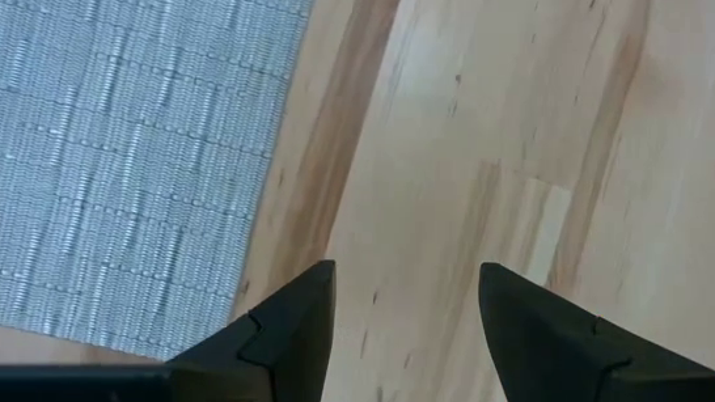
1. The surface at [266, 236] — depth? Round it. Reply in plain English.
17 centimeters, roughly.
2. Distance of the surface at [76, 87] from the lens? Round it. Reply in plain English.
I'd estimate 16 centimeters.
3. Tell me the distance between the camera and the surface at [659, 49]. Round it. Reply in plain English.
Roughly 17 centimeters.
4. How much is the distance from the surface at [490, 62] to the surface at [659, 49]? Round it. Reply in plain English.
That's roughly 7 centimeters.
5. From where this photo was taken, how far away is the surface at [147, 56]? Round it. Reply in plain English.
Maybe 16 centimeters.
